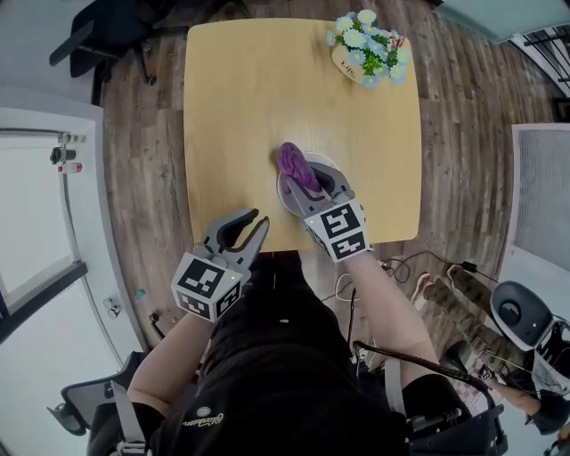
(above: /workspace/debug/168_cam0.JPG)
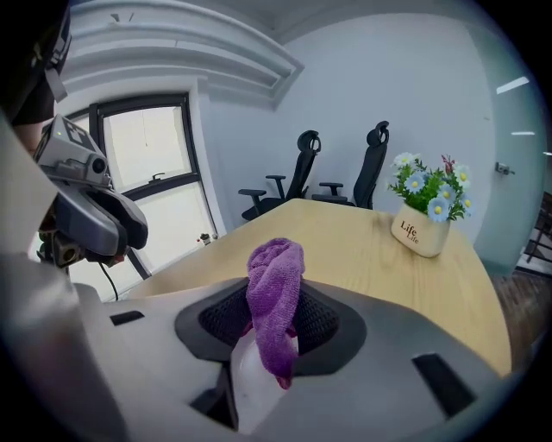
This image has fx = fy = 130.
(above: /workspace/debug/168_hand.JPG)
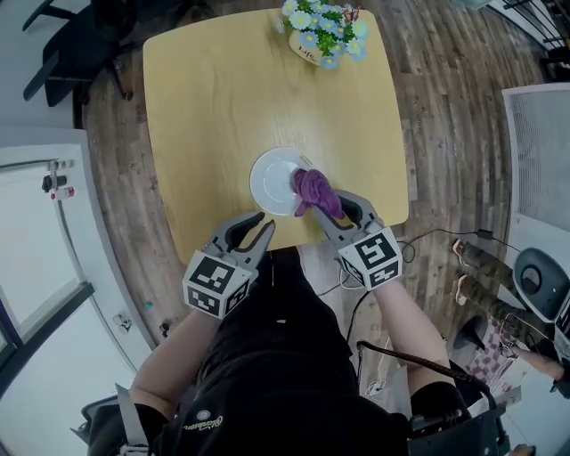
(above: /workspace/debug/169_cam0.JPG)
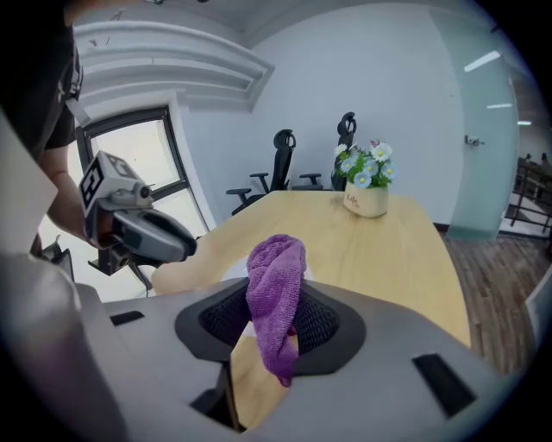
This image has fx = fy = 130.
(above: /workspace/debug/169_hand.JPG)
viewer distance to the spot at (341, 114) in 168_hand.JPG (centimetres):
100
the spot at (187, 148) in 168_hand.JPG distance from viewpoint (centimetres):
110
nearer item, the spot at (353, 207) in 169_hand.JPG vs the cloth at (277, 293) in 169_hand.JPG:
cloth at (277, 293) in 169_hand.JPG
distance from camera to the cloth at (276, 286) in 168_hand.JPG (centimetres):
8
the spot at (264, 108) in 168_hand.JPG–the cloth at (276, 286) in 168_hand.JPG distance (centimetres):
192
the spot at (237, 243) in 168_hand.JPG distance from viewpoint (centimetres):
30
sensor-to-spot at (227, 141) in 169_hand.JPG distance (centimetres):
137
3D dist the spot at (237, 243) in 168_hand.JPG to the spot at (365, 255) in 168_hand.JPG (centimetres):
27
